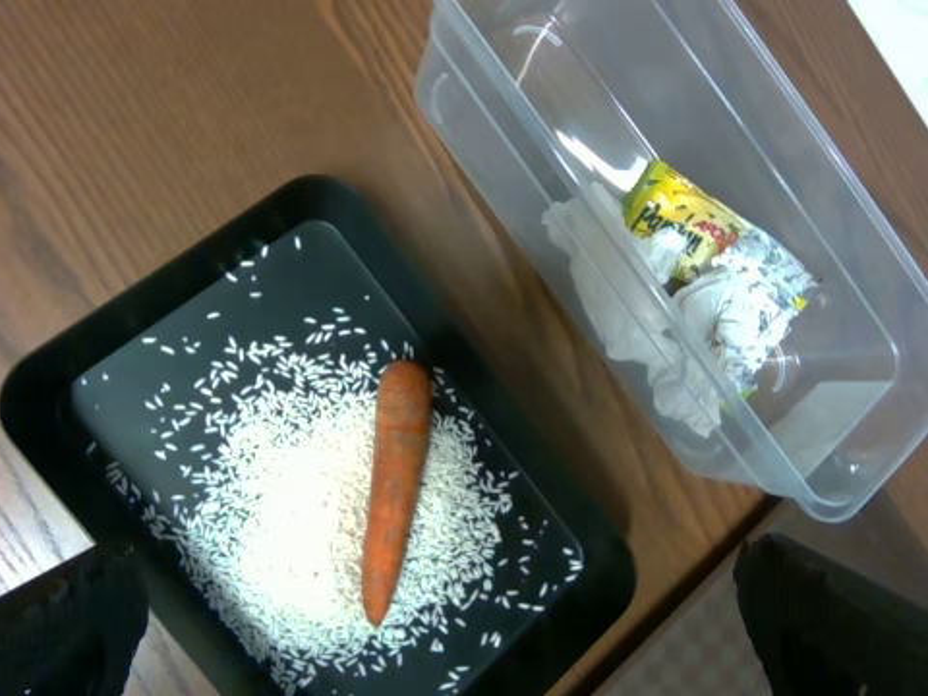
The distance from the fingertips to the black tray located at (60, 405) is 272 mm.
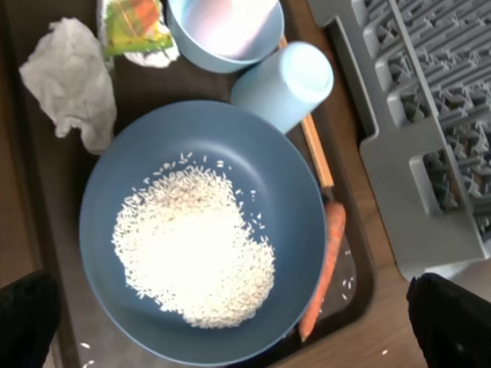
The distance from the fingertips to the large dark-blue bowl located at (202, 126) is 242 mm.
